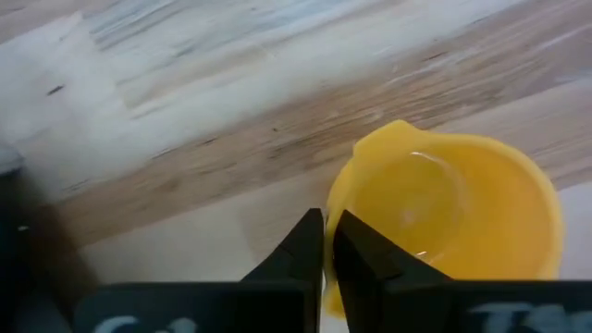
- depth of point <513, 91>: 108 mm
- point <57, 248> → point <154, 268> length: 41 mm
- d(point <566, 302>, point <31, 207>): 165 mm
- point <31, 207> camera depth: 121 mm
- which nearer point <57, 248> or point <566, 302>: point <566, 302>
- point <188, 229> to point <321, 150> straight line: 64 mm
